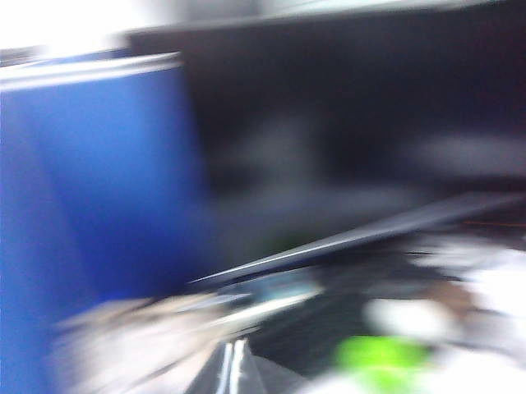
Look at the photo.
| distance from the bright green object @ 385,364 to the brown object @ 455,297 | 8.9 in |
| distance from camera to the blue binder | 24.1 in |
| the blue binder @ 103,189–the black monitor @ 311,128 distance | 13.8 in |
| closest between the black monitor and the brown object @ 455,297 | the black monitor |
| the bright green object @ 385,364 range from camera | 19.1 in |
